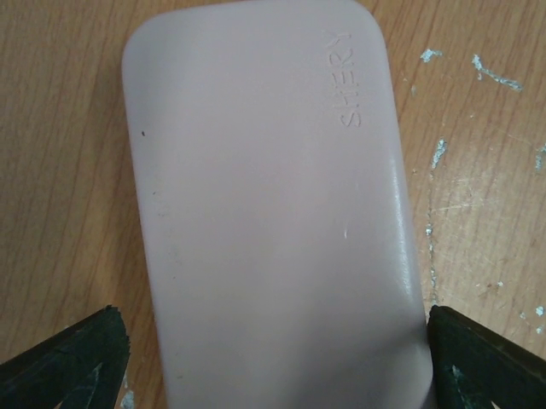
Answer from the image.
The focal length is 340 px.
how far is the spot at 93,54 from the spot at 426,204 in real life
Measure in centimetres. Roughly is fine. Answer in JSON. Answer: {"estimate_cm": 12}
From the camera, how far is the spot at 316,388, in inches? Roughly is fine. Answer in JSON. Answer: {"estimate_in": 3}
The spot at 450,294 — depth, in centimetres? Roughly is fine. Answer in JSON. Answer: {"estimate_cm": 11}
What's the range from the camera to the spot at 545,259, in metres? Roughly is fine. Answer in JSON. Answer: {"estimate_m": 0.12}
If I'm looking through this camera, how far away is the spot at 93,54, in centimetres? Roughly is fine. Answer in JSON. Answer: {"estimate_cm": 11}
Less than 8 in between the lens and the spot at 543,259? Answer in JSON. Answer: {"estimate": true}
